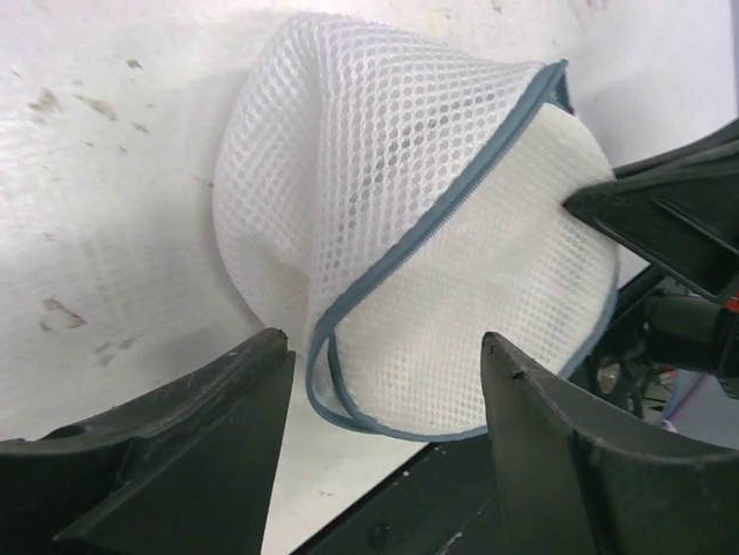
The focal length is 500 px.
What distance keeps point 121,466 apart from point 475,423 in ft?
0.621

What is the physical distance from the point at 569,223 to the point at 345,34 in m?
0.135

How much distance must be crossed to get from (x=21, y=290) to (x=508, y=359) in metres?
0.162

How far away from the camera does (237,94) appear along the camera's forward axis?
0.691 feet

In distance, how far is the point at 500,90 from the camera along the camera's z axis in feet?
0.515

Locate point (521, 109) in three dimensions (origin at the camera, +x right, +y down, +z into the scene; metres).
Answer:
(0.049, -0.054, 0.158)

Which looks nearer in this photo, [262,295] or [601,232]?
[262,295]

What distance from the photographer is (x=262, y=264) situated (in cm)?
19.3

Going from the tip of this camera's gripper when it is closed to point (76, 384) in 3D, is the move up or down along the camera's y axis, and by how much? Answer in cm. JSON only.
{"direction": "down", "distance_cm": 2.0}

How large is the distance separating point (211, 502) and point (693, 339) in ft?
1.288

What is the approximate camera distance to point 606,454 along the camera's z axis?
58 millimetres

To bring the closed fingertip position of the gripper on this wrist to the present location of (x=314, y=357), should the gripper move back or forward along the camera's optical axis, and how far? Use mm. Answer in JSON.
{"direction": "forward", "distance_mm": 24}

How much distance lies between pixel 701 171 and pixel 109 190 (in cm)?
23.8

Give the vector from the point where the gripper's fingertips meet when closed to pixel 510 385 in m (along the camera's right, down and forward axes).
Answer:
(0.026, 0.005, -0.043)

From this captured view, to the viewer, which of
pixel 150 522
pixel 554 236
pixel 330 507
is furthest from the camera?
pixel 330 507

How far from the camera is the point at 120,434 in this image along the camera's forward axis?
73mm

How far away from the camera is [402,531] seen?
0.280 m

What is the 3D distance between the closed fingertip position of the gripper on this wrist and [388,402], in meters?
0.061

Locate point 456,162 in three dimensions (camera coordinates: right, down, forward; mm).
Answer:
(27, -35, 152)

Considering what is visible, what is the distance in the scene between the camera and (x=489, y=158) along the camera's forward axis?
0.155 metres

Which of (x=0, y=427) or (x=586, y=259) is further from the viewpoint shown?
(x=586, y=259)

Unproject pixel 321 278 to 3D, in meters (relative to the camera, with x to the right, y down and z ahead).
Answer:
(-0.015, 0.000, 0.163)

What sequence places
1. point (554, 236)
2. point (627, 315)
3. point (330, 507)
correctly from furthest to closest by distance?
1. point (627, 315)
2. point (330, 507)
3. point (554, 236)

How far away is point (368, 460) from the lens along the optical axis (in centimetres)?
26.5

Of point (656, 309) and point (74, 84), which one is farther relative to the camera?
point (656, 309)

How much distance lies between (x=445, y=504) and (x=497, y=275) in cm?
15.9

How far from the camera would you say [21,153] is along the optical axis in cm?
17.2
